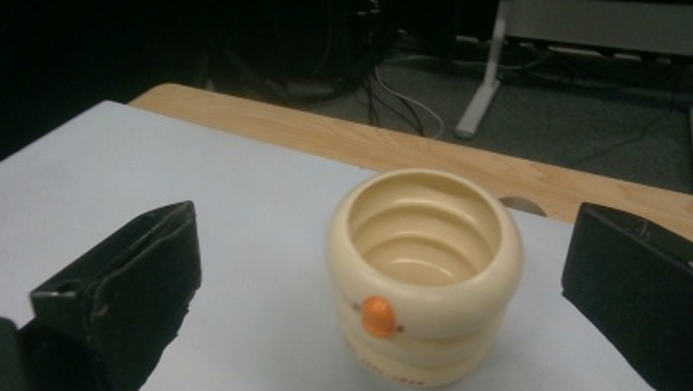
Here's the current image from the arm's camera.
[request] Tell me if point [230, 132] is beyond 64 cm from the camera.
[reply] no
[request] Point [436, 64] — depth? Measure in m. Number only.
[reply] 1.871
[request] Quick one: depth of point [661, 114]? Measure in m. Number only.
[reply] 1.439
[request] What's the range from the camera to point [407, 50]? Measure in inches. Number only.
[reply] 79.1
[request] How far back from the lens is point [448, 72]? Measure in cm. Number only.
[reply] 180.6
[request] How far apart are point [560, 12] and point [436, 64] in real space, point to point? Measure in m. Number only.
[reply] 0.622
